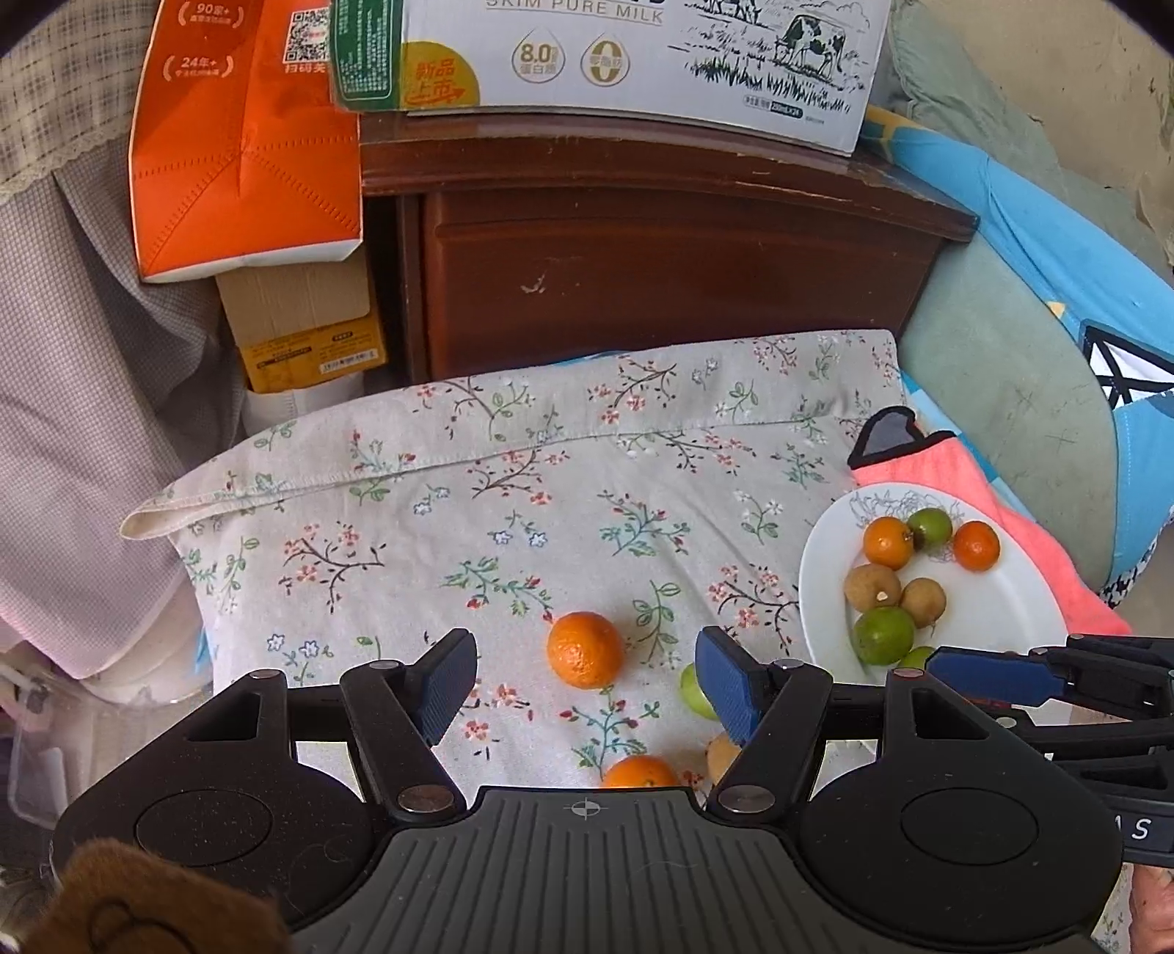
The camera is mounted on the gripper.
[request] Distance of the tangerine at (585, 647) from the lens? In cm, please.
[reply] 21.5 cm
[request] Test: the tangerine at (585, 647) width greater than 5 cm? Reply YES or NO.
[reply] NO
[request] Which is closest to the camera between the green fruit at (882, 634) and the pink towel at (947, 468)?
[reply] the green fruit
